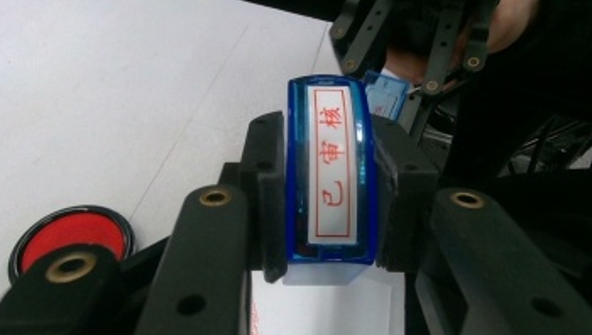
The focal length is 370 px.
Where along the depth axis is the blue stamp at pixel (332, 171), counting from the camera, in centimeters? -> 9.7
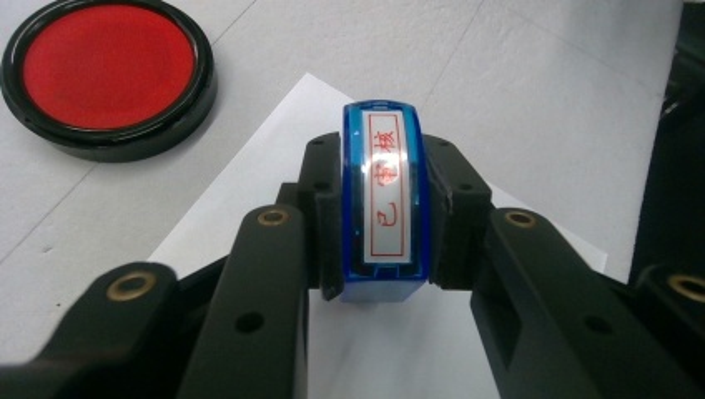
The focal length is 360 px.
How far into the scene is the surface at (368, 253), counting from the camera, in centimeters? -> 9.5
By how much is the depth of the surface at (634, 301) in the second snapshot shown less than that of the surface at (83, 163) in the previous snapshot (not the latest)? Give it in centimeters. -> 21.2
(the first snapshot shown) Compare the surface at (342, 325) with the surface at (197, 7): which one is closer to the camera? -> surface at (342, 325)
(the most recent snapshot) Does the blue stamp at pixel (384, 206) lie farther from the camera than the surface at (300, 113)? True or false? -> false
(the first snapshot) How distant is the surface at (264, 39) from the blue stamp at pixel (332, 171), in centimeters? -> 37.8
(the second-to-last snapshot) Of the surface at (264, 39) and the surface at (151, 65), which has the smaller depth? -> surface at (151, 65)
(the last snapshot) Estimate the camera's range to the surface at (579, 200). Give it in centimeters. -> 15.4
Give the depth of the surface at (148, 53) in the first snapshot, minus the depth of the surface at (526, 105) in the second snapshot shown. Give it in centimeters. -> 21.6
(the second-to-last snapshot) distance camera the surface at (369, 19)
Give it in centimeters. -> 19.4
